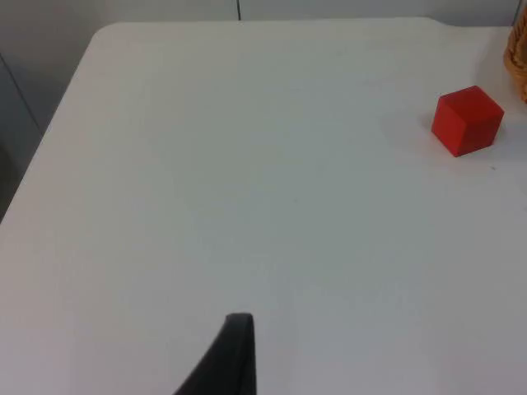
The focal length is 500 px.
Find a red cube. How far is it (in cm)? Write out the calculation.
Pixel: (467, 121)
Endpoints: (457, 91), (477, 149)
Size in pixels = √((477 - 457)² + (149 - 91)²) = 61 px
True size ≈ 6.6 cm
Depth = focal length × true size / size in pixels = 500 × 6.6 / 61 = 54.1 cm
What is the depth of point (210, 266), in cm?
46.4
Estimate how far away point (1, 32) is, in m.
0.784
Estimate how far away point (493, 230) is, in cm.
48.2
